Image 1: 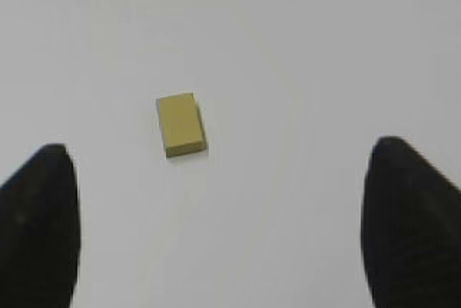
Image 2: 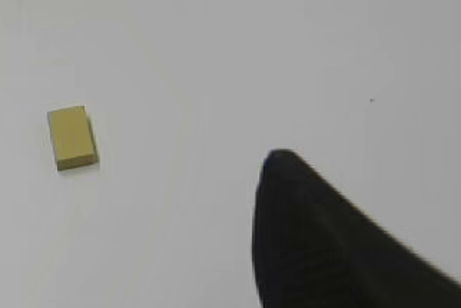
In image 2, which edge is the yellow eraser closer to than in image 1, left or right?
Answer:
left
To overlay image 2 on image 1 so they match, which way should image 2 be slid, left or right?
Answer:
right
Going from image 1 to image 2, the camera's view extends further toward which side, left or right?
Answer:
right
